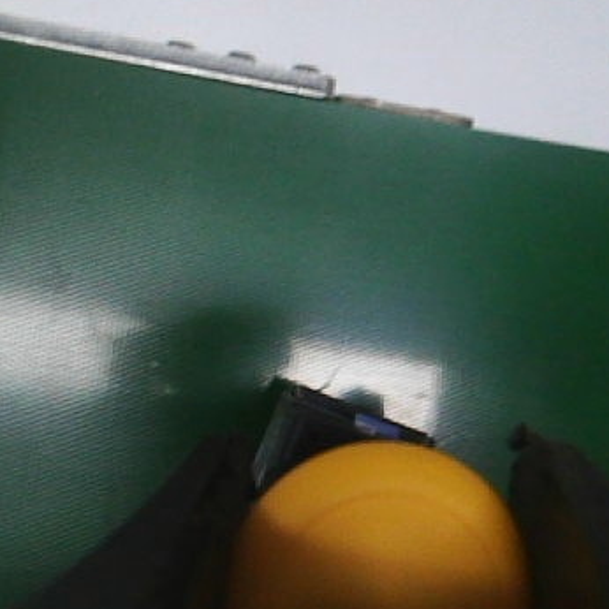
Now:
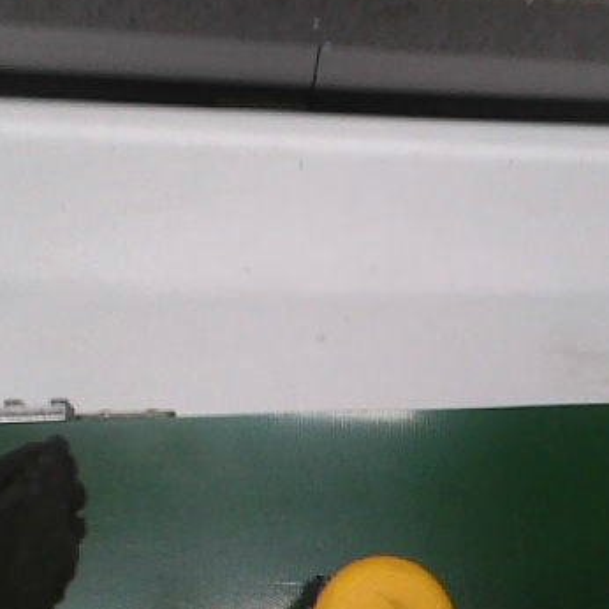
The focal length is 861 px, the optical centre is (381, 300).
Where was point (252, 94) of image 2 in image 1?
out of view
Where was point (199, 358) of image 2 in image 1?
[451, 47]
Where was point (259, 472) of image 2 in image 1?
[578, 235]
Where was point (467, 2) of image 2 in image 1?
out of view
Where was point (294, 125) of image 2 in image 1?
out of view
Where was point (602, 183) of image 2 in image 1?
out of view
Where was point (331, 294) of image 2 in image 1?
out of view
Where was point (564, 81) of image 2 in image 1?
out of view
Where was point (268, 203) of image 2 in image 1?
out of view
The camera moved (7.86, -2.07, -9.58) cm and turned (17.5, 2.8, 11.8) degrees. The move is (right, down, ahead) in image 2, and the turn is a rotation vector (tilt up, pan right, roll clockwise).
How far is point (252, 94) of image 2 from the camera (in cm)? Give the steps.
Same point in image 1: out of view, so can't triangulate
Depth by eye: about 42.4 cm
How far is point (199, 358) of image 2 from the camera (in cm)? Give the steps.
Same point in image 1: (451, 47)
Lens distortion: small
With the camera's turn undone = (451, 47) rotated by (-17.5, -2.8, -11.8) degrees = (382, 311)
Parallax in x = 382 - 199 = 183 px
Pixels from centre = 382 - 381 = 1 px
Depth = (focal length * move right - pixels from centre * move ahead) / parallax = (861 * 7.86 - 1 * (-9.58)) / 183 = (6767.46 - (-9.58)) / 183 = 6777.04 / 183 = 37.0 cm
